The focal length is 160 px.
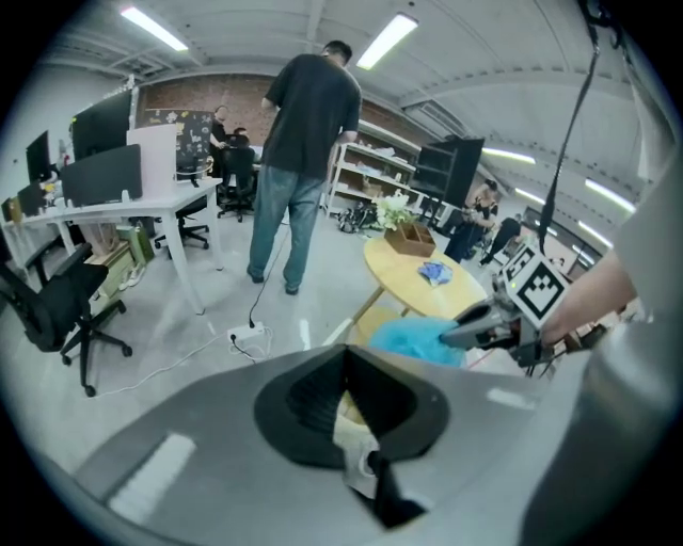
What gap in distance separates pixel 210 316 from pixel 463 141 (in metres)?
2.701

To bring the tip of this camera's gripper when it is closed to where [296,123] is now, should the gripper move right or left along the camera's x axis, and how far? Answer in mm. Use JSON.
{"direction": "left", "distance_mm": 240}

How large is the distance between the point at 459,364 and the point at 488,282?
3842 mm

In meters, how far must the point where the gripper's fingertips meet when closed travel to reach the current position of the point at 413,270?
0.540

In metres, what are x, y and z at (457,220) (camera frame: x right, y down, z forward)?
(2.519, -0.993, 3.045)

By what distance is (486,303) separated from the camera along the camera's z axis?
20.3cm

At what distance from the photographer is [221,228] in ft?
5.794

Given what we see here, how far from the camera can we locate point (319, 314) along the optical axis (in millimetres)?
1175

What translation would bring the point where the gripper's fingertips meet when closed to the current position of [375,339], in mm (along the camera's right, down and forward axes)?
(51, 83, 166)

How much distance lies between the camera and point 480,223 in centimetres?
166.9

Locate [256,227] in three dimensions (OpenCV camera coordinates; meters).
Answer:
(-0.562, -0.245, 0.962)

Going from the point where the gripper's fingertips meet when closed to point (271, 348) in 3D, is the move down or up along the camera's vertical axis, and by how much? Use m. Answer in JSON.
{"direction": "down", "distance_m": 0.444}

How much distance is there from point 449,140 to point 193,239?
3.261 m

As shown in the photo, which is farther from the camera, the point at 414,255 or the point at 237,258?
the point at 237,258

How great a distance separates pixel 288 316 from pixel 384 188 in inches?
132.43

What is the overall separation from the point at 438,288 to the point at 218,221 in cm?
260.7

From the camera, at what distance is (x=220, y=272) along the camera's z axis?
1202 millimetres

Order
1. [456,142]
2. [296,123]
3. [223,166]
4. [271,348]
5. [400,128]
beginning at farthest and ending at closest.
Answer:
1. [400,128]
2. [223,166]
3. [456,142]
4. [271,348]
5. [296,123]

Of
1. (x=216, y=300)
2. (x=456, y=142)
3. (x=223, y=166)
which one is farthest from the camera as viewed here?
(x=223, y=166)

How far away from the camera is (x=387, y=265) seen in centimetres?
56.3

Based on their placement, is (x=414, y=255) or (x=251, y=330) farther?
(x=251, y=330)

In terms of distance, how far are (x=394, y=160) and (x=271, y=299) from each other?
319.4 cm

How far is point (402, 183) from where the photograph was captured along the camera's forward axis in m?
3.197

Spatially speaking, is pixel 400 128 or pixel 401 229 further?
pixel 400 128

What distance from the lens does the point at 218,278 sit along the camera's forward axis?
114.1 cm

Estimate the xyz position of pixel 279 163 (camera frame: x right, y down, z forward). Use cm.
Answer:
(-33.4, -53.3, 73.0)

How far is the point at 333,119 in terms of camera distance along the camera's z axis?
0.674 meters
